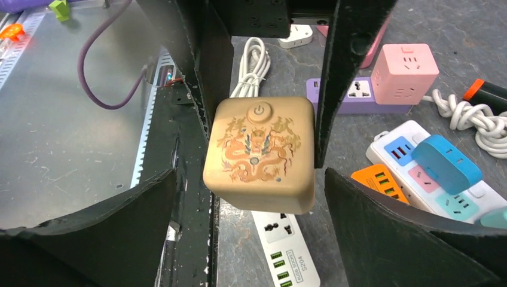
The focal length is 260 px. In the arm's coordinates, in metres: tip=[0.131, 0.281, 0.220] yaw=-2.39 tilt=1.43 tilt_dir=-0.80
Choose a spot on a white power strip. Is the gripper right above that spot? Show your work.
White power strip: at (285, 251)
Going straight down, the gripper lands at: (250, 174)
Offset right in the picture ≈ 0.021 m
Offset up in the picture ≈ -0.016 m
Picture right, in the arm's axes = (cos(yaw), sin(yaw)) = (cos(-2.39), sin(-2.39)) = (-0.731, -0.683)
Picture up, in the arm's axes = (-sin(yaw), cos(yaw)) = (0.683, -0.731)
Move = offset right × picture right + offset up × picture up = 0.021 × (-0.731, -0.683) + (-0.016) × (0.683, -0.731) = (-0.026, -0.003) m
New position = tip + move = (0.131, 0.281) + (-0.026, -0.003) = (0.105, 0.278) m
Length of the move = √((-0.026)² + (-0.003)²) = 0.026 m
Lined up (within 0.02 m)? 0.026 ≥ 0.02, so no
